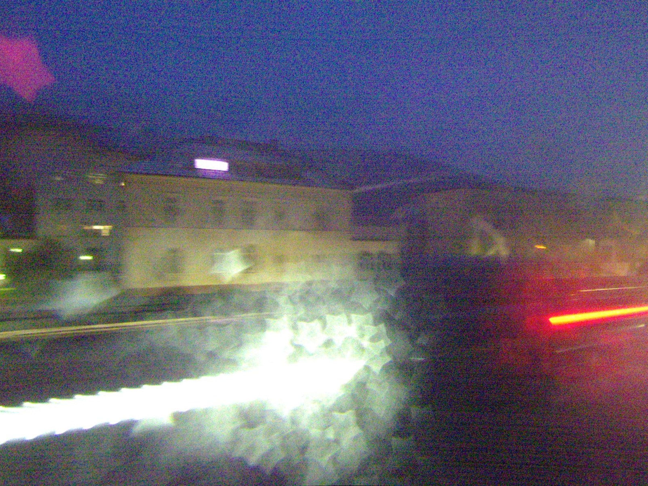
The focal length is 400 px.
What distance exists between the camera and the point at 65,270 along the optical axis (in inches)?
1198

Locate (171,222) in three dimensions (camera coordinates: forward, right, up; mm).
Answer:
(34130, -12609, 1610)

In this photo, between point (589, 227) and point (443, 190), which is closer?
point (443, 190)

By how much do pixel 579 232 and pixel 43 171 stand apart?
83.9 metres

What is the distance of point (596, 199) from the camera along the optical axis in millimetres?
59320

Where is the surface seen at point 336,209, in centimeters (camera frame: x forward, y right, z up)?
(4008, 134, 325)

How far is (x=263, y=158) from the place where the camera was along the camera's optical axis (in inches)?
1574

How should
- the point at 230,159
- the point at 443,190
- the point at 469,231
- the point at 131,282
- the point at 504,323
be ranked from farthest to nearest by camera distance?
the point at 443,190, the point at 469,231, the point at 230,159, the point at 131,282, the point at 504,323

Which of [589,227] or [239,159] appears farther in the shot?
[589,227]

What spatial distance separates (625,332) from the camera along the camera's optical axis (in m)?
3.95

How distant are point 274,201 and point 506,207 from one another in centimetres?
3165

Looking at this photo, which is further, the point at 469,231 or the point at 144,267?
the point at 469,231

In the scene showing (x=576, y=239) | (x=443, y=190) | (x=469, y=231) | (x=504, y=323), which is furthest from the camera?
(x=576, y=239)

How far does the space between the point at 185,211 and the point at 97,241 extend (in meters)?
44.2

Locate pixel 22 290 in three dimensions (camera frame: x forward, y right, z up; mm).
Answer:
(29225, -20825, -3162)

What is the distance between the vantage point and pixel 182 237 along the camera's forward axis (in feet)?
113

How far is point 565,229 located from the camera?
185 feet

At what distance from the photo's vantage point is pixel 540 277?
3740 mm

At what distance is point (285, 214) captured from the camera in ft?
124

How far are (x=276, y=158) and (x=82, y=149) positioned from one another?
44133mm

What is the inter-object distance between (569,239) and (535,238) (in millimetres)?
7761

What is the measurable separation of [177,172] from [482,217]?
3598 cm

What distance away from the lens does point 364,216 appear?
62.9 meters
